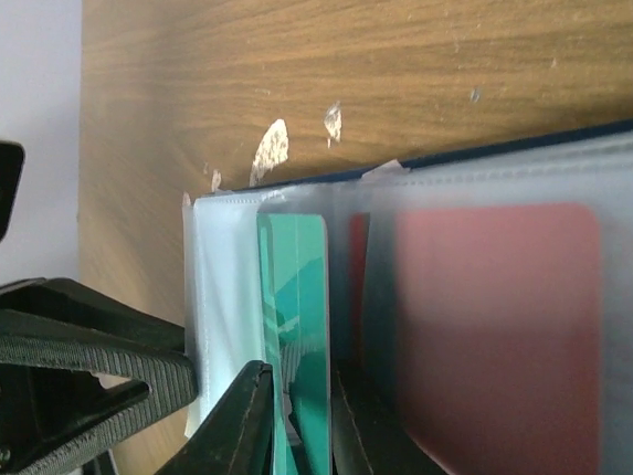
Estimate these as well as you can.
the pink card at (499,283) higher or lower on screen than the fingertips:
Higher.
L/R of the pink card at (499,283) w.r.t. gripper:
Right.
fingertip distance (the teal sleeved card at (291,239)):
3 centimetres.
